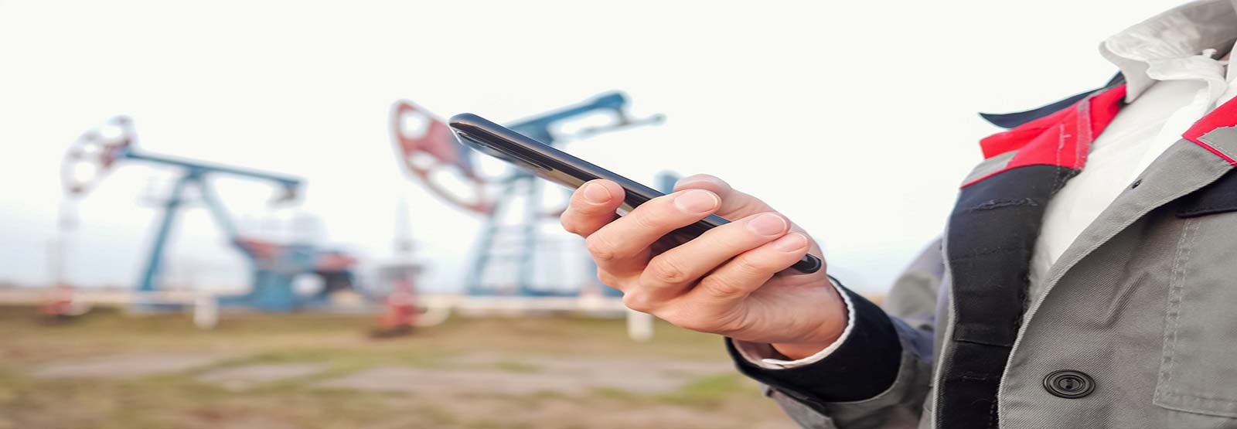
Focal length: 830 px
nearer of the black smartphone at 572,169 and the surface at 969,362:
black smartphone at 572,169
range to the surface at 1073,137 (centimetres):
40.7
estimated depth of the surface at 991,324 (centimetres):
37.3
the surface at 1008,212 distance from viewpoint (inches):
15.1
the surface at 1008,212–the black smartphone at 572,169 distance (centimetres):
21.2
